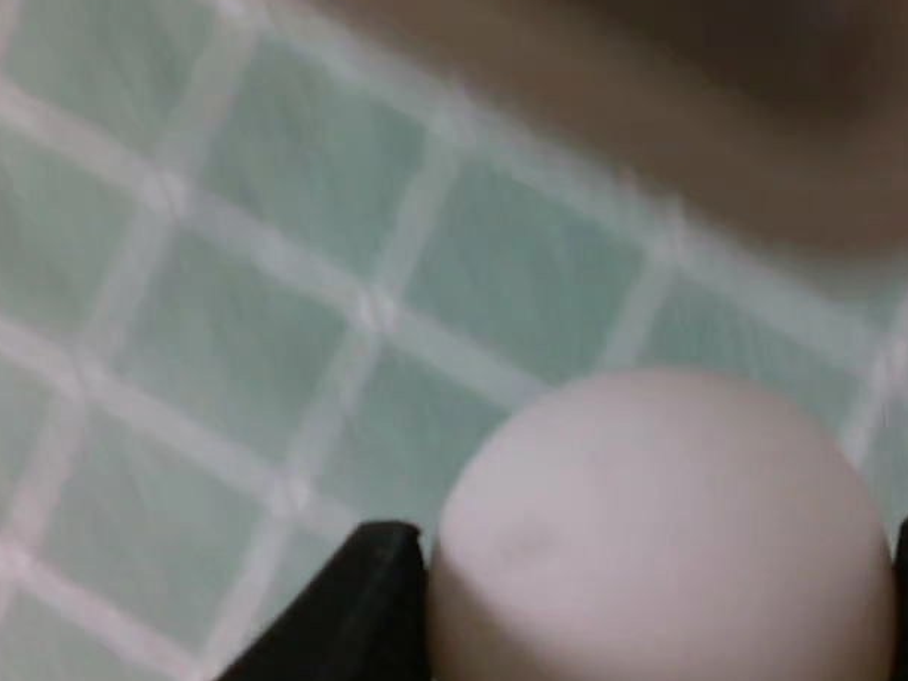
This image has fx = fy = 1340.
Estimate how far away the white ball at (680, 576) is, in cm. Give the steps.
Physical size ≈ 3.7 cm
Edges: (431, 576), (890, 576)
Size in the image = 890 - 431 = 459 px
Distance = focal length × physical size / size in the image = 1340 × 3.7 / 459 = 10.8 cm
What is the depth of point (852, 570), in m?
0.107
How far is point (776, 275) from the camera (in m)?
0.268
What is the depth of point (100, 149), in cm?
28.0
